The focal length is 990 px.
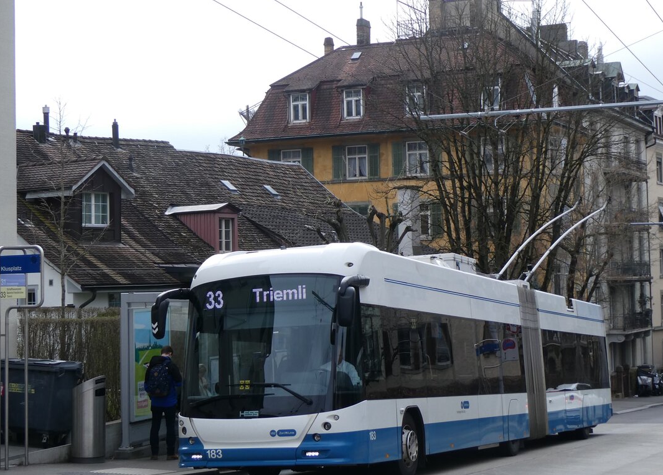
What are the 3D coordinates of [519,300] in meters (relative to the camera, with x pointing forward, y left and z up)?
(18.63, -3.54, -1.19)

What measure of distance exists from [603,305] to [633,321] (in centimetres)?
442

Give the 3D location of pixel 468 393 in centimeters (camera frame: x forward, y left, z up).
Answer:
(1531, -212, -242)

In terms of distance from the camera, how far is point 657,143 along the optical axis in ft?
214

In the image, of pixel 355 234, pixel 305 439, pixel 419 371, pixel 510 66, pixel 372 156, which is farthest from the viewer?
pixel 372 156

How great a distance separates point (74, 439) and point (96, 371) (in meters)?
2.03

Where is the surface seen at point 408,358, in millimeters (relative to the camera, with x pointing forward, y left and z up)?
(13222, -1025, -1613)

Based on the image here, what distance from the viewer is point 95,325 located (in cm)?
1659

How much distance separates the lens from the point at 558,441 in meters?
22.3

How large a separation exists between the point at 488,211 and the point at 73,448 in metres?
18.8

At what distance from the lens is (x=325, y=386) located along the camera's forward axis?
37.6 ft

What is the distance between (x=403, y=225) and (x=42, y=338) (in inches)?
924

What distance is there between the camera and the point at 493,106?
2926 centimetres

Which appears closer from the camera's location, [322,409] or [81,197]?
[322,409]

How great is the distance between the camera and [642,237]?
53231 millimetres

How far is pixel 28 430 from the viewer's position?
14757 millimetres

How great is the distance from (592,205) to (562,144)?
6.44 meters

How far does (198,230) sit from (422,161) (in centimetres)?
936

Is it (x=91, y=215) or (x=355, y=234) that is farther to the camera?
(x=355, y=234)

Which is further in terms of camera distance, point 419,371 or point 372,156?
point 372,156

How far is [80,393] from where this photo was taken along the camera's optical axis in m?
14.6

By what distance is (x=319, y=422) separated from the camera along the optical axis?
1136cm

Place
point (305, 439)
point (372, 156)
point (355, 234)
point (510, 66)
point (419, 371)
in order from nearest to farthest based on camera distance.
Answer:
point (305, 439) < point (419, 371) < point (510, 66) < point (355, 234) < point (372, 156)
